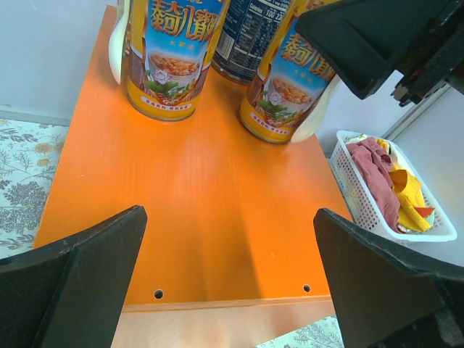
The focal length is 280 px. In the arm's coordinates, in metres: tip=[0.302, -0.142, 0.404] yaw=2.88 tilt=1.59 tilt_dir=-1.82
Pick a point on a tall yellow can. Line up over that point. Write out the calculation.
Tall yellow can: at (293, 75)
Where the gripper would land: (201, 252)
Offset right in the picture: about 0.045 m
Offset up in the picture: about 0.124 m
Picture right, in the arm's axes = (cos(yaw), sin(yaw)) = (cos(2.88), sin(2.88)) = (-0.966, 0.259)
Picture up, in the arm's axes = (-sin(yaw), cos(yaw)) = (-0.259, -0.966)
Move = offset right * picture right + offset up * picture up = 0.045 * (-0.966, 0.259) + 0.124 * (-0.259, -0.966) = (-0.076, -0.108) m
New position = tip + move = (0.302, -0.142) + (-0.076, -0.108) = (0.226, -0.250) m
Distance to move = sqrt((-0.076)^2 + (-0.108)^2) = 0.132 m
Lined up already (within 0.02 m)? 0.132 >= 0.02, so no
